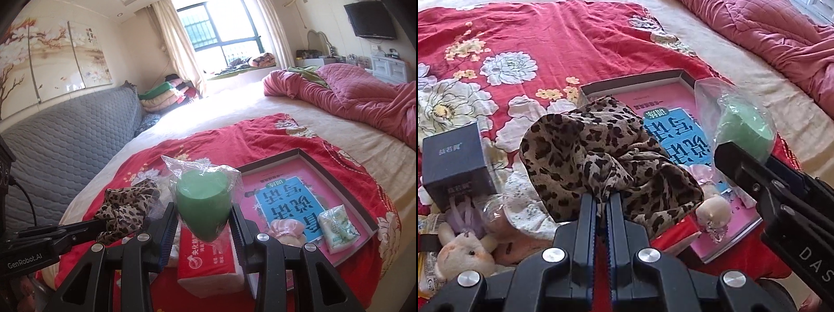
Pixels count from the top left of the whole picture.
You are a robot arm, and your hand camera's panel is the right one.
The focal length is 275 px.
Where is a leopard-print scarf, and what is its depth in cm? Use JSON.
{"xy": [601, 158], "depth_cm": 12.6}
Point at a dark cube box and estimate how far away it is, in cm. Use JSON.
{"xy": [456, 167], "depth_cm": 24.6}
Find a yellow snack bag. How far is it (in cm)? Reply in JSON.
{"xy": [425, 269], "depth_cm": 20.0}
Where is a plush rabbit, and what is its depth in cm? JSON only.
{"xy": [467, 251], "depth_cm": 20.3}
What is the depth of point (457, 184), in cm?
24.7
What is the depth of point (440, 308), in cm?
5.0
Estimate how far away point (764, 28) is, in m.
0.719
